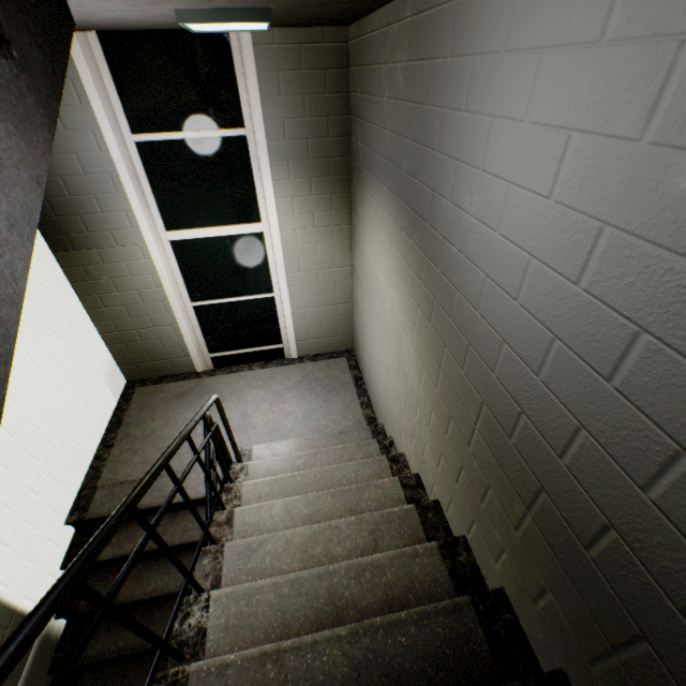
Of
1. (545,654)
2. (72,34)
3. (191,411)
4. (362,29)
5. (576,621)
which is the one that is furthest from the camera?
(191,411)

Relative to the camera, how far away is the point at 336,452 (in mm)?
3111

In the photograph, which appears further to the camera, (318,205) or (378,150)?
(318,205)

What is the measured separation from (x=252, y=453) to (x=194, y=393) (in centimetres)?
138

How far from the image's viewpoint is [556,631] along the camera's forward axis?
1.20 m

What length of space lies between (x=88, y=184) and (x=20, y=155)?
2.58m

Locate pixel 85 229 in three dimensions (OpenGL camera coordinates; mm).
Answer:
(-2482, 1089, -3303)

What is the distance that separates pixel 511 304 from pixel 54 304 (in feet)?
13.0

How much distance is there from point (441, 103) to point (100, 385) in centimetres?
423

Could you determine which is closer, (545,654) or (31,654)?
(545,654)

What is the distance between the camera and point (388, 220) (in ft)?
8.00

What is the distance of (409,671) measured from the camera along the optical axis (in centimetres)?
133

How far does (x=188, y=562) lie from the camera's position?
3076mm

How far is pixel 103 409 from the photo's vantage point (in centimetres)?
386

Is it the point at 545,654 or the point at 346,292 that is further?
the point at 346,292

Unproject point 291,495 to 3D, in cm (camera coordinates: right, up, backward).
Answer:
(-40, -117, -262)

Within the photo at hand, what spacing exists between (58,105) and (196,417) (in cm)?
160

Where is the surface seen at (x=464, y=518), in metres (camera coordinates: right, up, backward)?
(0.65, -0.94, -1.85)

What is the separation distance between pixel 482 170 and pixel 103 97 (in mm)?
3209

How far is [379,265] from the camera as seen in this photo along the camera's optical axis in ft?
9.28

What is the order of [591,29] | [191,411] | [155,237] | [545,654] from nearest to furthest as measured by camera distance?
[591,29], [545,654], [155,237], [191,411]

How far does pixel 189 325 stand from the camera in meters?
4.20

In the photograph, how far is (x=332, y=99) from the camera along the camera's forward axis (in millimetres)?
3043
